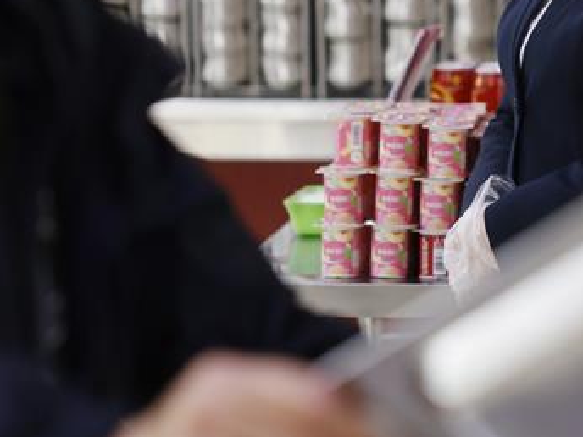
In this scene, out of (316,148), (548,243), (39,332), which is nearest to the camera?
(548,243)

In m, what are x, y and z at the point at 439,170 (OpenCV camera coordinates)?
(0.23, -0.08, 3.07)

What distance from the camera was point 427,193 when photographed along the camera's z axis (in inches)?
120

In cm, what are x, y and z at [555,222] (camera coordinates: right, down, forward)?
(33, 1, 246)

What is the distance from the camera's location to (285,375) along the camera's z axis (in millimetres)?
851

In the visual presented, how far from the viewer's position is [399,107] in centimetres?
332

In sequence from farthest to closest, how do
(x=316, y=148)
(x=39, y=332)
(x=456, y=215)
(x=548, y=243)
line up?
(x=316, y=148), (x=456, y=215), (x=39, y=332), (x=548, y=243)

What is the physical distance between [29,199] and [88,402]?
0.79 ft

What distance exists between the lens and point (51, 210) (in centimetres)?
116

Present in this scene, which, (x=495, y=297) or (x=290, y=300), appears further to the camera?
(x=290, y=300)

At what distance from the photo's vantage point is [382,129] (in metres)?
3.15

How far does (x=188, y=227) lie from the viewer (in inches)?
50.1

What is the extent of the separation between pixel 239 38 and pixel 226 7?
0.34 feet

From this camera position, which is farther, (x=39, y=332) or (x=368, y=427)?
(x=39, y=332)

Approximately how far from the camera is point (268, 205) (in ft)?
16.9

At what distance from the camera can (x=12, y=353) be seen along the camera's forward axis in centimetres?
106

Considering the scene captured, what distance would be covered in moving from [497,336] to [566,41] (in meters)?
1.64

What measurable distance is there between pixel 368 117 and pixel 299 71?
165 cm

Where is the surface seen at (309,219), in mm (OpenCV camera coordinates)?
(31, 1, 3425)

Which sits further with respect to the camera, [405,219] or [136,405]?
[405,219]

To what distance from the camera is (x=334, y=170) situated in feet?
10.4

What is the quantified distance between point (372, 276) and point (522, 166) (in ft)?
1.85
